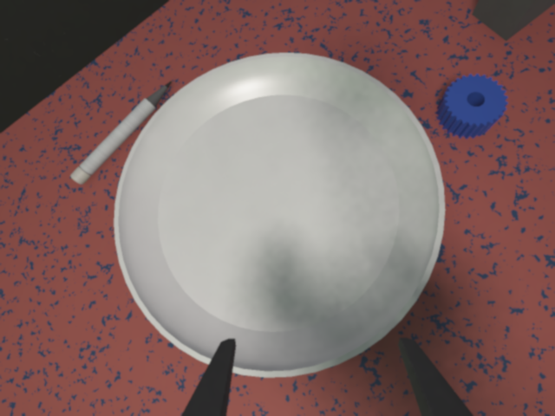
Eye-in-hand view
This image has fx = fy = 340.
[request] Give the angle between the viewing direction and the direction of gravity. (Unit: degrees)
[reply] 17
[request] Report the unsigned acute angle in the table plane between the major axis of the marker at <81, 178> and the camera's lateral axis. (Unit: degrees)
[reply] 48
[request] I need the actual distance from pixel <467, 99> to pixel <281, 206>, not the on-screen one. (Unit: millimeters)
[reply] 158
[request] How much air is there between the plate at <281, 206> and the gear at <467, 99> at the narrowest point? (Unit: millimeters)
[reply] 25
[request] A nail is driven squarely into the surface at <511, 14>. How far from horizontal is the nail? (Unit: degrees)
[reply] 0
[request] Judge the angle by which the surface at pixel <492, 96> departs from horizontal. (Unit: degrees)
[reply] 0
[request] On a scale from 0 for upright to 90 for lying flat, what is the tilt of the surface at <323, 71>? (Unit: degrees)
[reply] 42
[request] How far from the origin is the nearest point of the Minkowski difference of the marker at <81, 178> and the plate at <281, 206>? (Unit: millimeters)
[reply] 28
